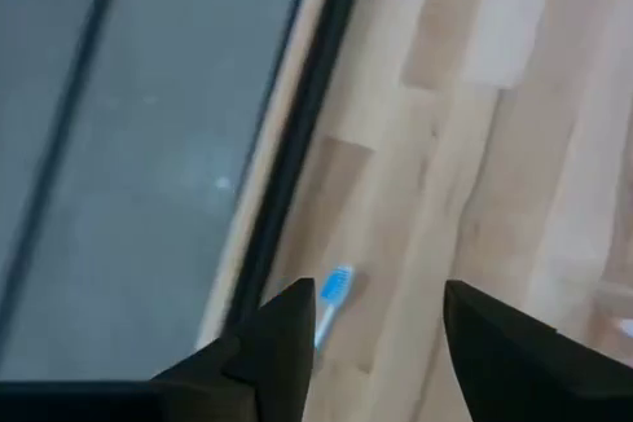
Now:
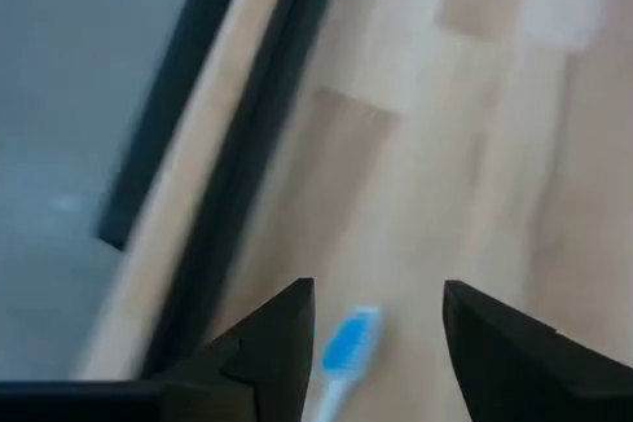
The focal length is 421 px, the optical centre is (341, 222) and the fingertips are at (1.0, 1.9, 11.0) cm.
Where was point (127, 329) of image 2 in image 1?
[227, 278]
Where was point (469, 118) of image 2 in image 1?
[420, 145]
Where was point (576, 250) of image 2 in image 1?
[491, 232]
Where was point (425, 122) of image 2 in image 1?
[389, 152]
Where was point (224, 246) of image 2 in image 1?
[272, 235]
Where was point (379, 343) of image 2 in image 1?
[353, 286]
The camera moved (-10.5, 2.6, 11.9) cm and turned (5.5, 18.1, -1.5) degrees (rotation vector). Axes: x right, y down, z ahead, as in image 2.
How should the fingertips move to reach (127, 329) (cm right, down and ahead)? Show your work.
Match in image 1: (227, 278)
Lens distortion: small
With the camera's turn undone = (227, 278) rotated by (-5.5, -18.1, 1.5) degrees = (58, 327)
Parallax in x = 58 - 127 = -69 px
Pixels from centre = 58 - 341 = -283 px
Depth = (focal length * move right - pixels from centre * move ahead) / parallax = (421 * (-10.5) - (-283) * 11.9) / (-69) = (-4420.5 - (-3367.7)) / (-69) = -1052.8 / (-69) = 15.3 cm
Right of the camera = (x - centre x) * depth / focal length = (127 - 341) * 15.3 / 421 = -7.8 cm
Down from the camera = (y - centre y) * depth / focal length = (329 - 222) * 15.3 / 421 = 3.9 cm
From the fingertips = (right, down, depth) - fingertips = (-7.8, 3.9, 15.3) - (1.0, 1.9, 11.0) = (-8.8, 2.0, 4.3) cm
Would closing now pinch that exact spot? no
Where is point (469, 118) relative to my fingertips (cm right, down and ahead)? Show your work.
Match in image 1: (420, 145)
Lens distortion: small
With the camera's turn undone = (420, 145) rotated by (-5.5, -18.1, 1.5) degrees = (287, 187)
Parallax in x = 287 - 469 = -182 px
Pixels from centre = 287 - 341 = -54 px
Depth = (focal length * move right - pixels from centre * move ahead) / parallax = (421 * (-10.5) - (-54) * 11.9) / (-182) = (-4420.5 - (-642.6)) / (-182) = -3777.9 / (-182) = 20.8 cm
Right of the camera = (x - centre x) * depth / focal length = (469 - 341) * 20.8 / 421 = 6.3 cm
Down from the camera = (y - centre y) * depth / focal length = (118 - 222) * 20.8 / 421 = -5.1 cm
From the fingertips = (right, down, depth) - fingertips = (6.3, -5.1, 20.8) - (1.0, 1.9, 11.0) = (5.3, -7.0, 9.8) cm
Would closing now pinch that exact spot? no
